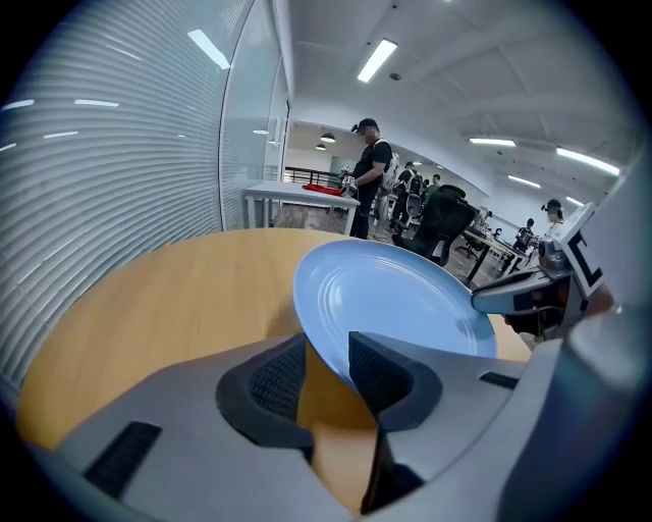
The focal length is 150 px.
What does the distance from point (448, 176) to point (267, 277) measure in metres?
7.175

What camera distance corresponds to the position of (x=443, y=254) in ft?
4.255

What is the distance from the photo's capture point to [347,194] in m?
1.560

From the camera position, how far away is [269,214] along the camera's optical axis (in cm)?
226.3

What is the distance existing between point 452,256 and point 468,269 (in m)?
0.602

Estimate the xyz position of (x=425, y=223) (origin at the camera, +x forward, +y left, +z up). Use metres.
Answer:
(1.229, -0.903, 0.330)

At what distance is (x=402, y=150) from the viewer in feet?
13.053

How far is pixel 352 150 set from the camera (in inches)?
169.34

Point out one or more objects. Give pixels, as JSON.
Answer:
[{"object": "blue plate", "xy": [392, 297]}]

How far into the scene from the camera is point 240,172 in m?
1.038

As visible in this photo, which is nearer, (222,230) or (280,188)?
(222,230)

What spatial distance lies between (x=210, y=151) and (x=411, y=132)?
17.585 feet

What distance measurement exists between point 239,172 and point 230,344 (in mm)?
1281

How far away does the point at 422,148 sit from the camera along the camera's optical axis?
3748 mm

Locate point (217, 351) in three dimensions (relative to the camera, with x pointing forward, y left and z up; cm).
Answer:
(15.4, 13.4, -11.4)

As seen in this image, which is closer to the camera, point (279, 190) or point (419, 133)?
point (279, 190)

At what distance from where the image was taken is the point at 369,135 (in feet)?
4.453

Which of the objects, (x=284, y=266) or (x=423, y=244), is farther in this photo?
(x=423, y=244)
